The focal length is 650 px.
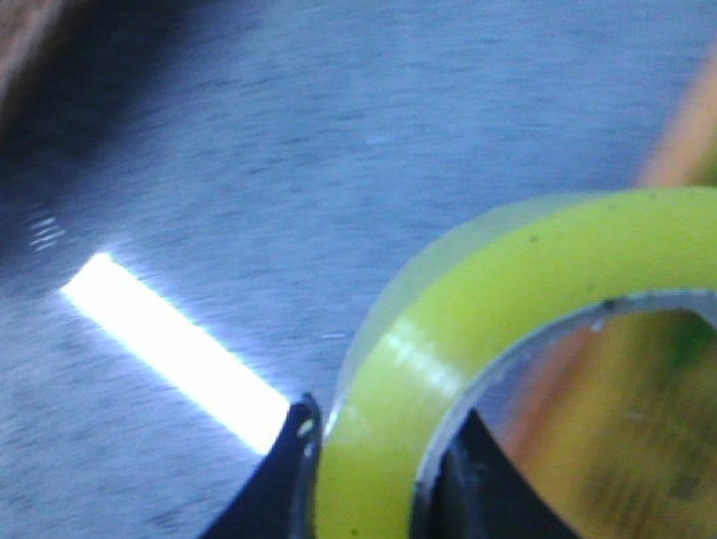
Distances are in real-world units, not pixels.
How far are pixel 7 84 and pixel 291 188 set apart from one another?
0.110m

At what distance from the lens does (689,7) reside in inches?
10.83

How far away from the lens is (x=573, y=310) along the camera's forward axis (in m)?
0.092

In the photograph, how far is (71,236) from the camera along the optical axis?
0.931ft

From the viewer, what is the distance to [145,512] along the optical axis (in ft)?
0.884

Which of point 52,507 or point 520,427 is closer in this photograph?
point 520,427

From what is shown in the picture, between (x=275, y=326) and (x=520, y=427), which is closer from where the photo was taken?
(x=520, y=427)

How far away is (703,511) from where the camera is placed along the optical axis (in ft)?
0.811

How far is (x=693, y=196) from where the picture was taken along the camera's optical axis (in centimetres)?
9.2

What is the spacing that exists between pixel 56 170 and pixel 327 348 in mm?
143

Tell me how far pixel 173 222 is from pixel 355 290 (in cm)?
8.4

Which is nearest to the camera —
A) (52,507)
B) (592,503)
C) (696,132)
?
(696,132)

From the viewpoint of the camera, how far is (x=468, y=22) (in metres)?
0.281

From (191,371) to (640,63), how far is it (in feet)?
0.745

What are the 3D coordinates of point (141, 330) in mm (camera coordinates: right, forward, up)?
(-92, 277, -26)

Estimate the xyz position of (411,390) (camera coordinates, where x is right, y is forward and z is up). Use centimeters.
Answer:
(0.8, 9.5, -1.8)

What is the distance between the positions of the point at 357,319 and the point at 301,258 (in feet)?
0.115

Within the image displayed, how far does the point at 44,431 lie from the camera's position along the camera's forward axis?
276 millimetres

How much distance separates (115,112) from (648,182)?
21.8cm

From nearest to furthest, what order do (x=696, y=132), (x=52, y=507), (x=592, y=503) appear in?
1. (x=696, y=132)
2. (x=592, y=503)
3. (x=52, y=507)

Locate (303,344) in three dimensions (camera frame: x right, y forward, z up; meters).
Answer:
(-0.023, 0.271, -0.031)

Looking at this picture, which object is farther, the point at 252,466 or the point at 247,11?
the point at 247,11

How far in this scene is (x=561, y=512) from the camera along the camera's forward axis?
0.249 meters
